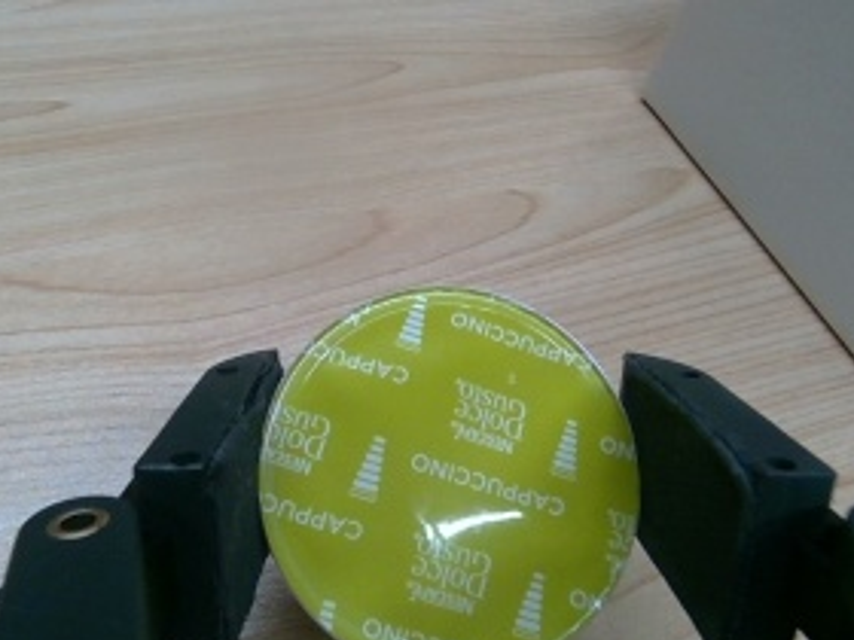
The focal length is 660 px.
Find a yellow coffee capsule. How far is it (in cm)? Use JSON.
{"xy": [449, 483], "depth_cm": 8.5}
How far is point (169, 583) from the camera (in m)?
0.072
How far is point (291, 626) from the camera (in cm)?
11.6
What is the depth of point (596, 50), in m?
0.221
